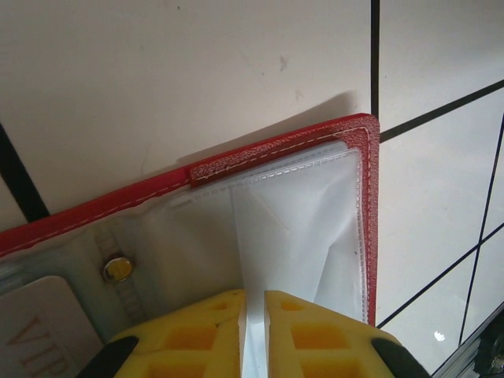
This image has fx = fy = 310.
**Figure out the distance from the fingertips to the pale credit card @ column 39, row 339.**
0.054 metres

**how to center the jaws on the card holder @ column 299, row 205? left or right, up or down, how much**
right 0.013 metres, then up 0.027 metres

**Looking down the gripper's axis, how far ahead of the tips is the card holder @ column 299, row 205?**
0.012 metres

